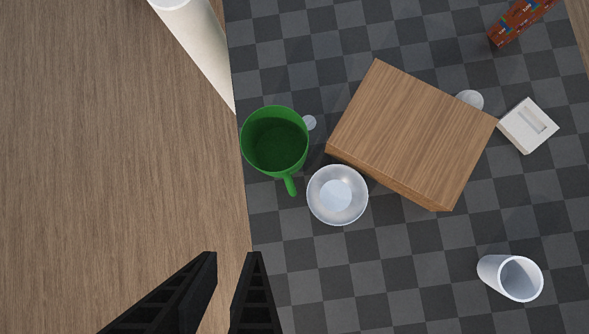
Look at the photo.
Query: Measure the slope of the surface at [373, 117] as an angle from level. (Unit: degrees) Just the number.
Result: 0
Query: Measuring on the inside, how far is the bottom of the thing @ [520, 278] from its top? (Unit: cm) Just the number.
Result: 5.3
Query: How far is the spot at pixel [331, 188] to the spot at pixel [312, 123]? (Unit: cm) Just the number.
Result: 10.3
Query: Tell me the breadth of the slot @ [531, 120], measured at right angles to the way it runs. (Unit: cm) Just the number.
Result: 1.7
